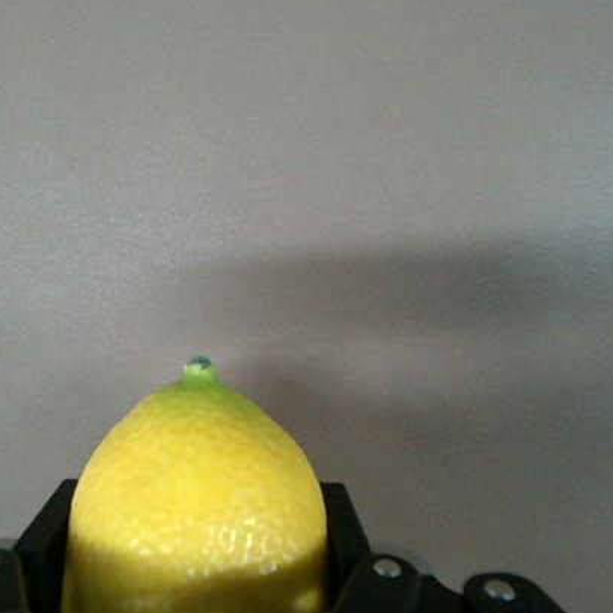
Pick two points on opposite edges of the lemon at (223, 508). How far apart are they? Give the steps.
Physical size ≈ 5.4 cm
Edge pixels: (71, 508), (323, 508)
Size in the image = 323 - 71 = 252 px
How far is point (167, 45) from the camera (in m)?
0.205
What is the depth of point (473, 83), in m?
0.200
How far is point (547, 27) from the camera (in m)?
0.197
